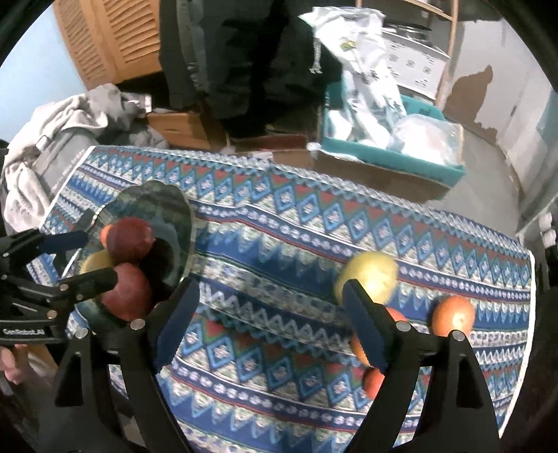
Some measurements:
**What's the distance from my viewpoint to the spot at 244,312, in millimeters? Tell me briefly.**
Looking through the camera, the spot at 244,312 is about 226 millimeters away.

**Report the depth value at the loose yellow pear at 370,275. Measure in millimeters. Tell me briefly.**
Measured from the camera, the loose yellow pear at 370,275 is 193 millimeters away.

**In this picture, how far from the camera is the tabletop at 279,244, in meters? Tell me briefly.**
The camera is separated from the tabletop at 279,244 by 0.27 meters.

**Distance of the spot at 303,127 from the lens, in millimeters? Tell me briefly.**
From the lens, the spot at 303,127 is about 713 millimeters away.

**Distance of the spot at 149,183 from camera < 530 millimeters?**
Yes.

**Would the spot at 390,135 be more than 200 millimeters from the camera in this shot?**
Yes.

